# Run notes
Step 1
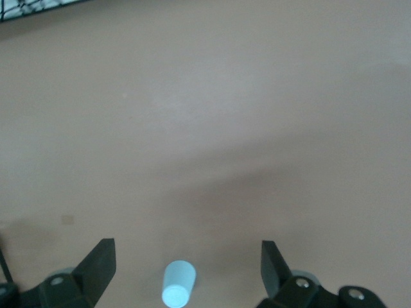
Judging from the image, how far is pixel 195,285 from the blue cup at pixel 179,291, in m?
0.106 metres
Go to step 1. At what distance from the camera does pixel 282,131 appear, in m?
0.558 metres
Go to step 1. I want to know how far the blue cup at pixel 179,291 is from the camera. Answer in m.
0.514 metres
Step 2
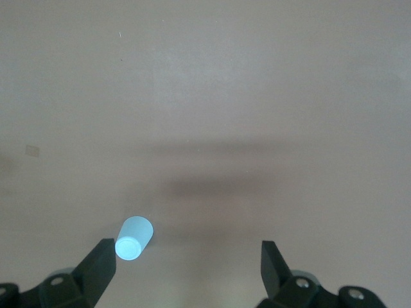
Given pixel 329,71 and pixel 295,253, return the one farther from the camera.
pixel 295,253
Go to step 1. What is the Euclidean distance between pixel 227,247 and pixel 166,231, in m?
0.151 metres
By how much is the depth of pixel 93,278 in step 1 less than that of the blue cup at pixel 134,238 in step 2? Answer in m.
0.394 metres
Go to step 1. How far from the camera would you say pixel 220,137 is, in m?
0.562 metres
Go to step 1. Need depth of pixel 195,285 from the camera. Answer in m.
0.610 metres
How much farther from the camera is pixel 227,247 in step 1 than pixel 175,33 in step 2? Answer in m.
0.080 metres
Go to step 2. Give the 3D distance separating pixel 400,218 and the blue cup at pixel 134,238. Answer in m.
0.643 metres
